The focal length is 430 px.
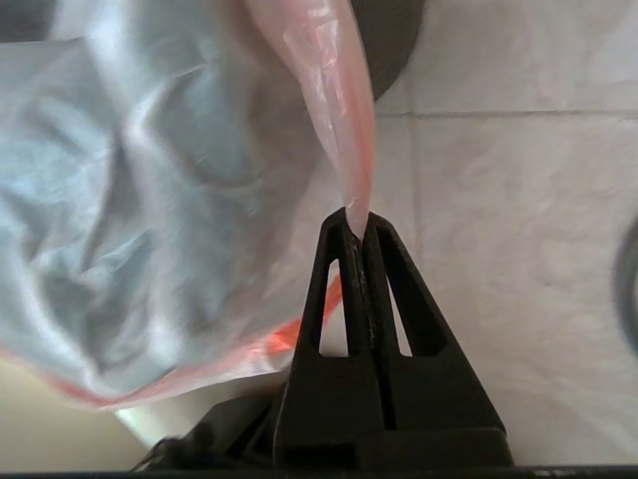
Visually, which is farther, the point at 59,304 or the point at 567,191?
the point at 567,191

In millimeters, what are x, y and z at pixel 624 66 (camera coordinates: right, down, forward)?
(190, -108, 261)

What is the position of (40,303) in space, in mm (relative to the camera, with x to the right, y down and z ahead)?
(-110, 25, 169)

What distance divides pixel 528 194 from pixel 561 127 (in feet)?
0.18

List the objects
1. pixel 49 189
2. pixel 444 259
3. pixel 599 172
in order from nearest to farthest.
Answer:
pixel 49 189
pixel 599 172
pixel 444 259

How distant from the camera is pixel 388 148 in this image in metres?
0.37

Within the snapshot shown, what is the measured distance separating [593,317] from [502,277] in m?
0.08

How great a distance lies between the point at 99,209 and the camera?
165 mm

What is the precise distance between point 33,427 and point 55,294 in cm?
98.4

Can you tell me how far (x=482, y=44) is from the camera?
0.29 meters

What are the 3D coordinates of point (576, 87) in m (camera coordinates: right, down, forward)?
(0.171, -0.101, 0.279)

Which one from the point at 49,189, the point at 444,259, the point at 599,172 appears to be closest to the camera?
the point at 49,189

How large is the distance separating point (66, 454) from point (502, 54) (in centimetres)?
112.4

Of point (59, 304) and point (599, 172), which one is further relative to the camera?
point (599, 172)

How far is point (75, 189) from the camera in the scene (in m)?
0.17

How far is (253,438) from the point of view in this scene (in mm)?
480

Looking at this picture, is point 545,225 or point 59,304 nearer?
point 59,304

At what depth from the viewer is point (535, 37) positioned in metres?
0.28

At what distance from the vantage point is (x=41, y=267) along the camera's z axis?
0.17m

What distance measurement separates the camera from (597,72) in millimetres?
269

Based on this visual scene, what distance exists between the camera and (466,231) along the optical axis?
37.0 centimetres

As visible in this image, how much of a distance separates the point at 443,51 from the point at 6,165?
0.28 metres

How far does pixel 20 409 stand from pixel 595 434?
1.04 metres
